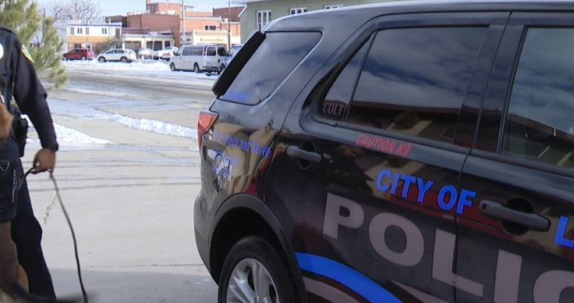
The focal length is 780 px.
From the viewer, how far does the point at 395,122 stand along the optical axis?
2.91 m

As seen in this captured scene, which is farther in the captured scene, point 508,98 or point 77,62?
point 77,62

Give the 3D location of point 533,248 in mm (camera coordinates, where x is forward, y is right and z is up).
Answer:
(2190, 706, -278)

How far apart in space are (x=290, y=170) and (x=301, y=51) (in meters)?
0.64

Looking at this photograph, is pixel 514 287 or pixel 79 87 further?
pixel 79 87

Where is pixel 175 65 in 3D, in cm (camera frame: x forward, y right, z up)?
(5494, -768, 591)

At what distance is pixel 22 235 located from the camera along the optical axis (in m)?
4.13

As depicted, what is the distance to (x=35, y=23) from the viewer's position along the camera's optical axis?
47.3 feet

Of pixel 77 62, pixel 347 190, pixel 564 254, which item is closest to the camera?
pixel 564 254

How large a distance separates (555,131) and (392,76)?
2.67 ft

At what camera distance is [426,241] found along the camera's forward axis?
2.56 metres

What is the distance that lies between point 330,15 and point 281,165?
0.75 m

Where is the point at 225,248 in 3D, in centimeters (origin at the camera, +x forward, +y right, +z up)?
(402, -31, -50)

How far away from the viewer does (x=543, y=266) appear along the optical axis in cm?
216

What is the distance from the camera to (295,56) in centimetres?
363

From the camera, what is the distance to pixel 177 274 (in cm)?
553

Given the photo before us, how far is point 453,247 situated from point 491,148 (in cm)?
34

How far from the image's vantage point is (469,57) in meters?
2.68

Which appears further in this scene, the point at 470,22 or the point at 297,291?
the point at 297,291

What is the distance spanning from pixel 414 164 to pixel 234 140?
1.31m

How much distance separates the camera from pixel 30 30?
14.3 m

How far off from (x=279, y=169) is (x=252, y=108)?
0.50 m

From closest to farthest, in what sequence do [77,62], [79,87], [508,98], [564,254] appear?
[564,254]
[508,98]
[79,87]
[77,62]
